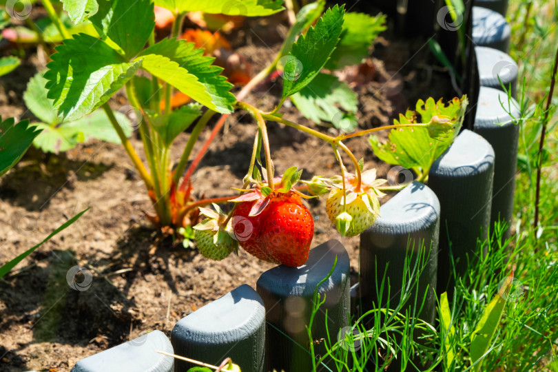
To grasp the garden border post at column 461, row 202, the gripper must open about 0.029m.
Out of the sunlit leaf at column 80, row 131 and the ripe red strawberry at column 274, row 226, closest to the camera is the ripe red strawberry.
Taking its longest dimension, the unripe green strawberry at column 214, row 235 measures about 0.021m.
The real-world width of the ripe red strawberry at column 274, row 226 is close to 0.035m.
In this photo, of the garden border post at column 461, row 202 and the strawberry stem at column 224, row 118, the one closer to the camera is the garden border post.
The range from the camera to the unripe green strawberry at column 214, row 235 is 0.352m.
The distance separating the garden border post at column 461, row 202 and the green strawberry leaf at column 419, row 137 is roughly 0.035m.
